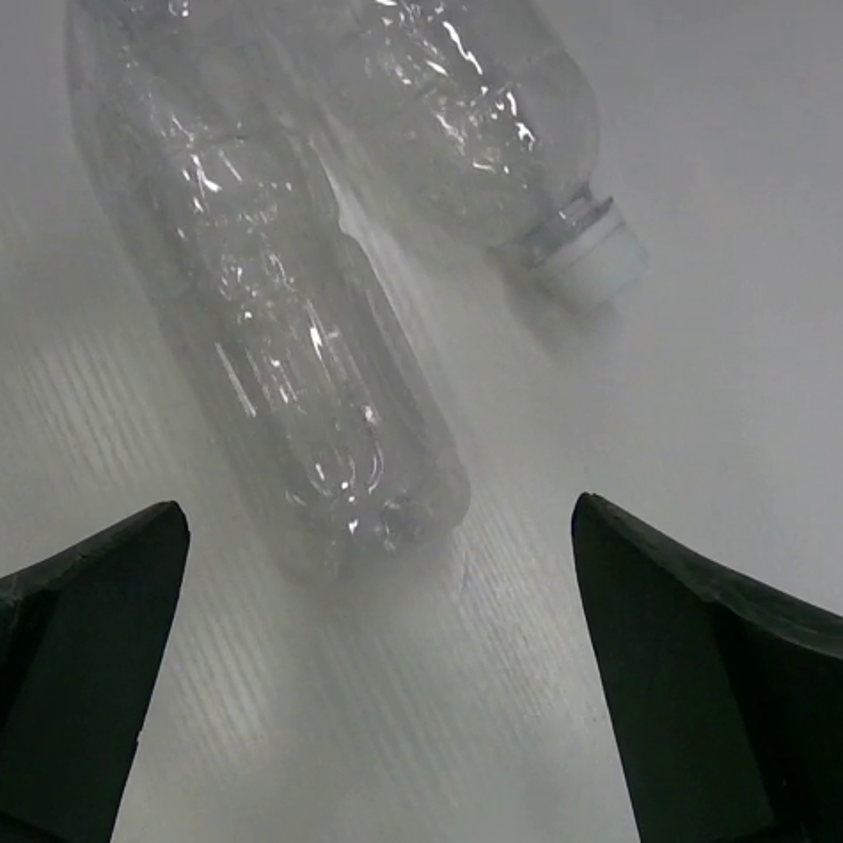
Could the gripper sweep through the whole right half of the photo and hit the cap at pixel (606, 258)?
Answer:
yes
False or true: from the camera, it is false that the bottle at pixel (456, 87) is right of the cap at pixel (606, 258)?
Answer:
true
